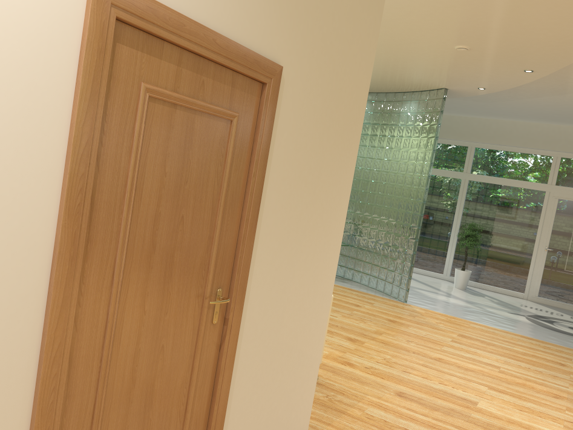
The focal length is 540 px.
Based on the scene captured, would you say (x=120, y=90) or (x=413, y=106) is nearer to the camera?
(x=120, y=90)

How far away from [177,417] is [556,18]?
4444 mm

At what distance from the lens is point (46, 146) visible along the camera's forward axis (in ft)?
4.72

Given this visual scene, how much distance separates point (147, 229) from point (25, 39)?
73 centimetres

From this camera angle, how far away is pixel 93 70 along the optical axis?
4.94 ft

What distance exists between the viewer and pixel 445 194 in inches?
461

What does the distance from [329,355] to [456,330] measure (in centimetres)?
266

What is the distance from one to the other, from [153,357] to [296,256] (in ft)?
3.42

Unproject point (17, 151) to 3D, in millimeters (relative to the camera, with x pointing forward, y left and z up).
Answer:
(1371, 692, 163)

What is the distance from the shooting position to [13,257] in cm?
141

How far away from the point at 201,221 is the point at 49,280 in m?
0.68

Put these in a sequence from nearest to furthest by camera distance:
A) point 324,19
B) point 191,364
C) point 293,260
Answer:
point 191,364, point 324,19, point 293,260

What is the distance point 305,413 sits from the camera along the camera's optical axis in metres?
3.32

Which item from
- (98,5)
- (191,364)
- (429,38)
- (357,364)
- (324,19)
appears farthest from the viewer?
(429,38)

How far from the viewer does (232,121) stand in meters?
2.14

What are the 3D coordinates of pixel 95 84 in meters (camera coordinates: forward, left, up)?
(1.52, 0.54, 0.37)

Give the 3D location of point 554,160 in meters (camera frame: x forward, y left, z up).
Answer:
(10.68, -5.29, 1.08)

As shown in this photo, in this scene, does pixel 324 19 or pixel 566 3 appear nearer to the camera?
pixel 324 19

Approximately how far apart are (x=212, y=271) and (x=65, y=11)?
1.14 metres

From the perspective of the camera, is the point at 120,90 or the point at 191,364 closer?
the point at 120,90

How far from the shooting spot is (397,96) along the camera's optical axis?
30.0 ft

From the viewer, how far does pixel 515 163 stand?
11041mm

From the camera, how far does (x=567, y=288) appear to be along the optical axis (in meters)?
10.5
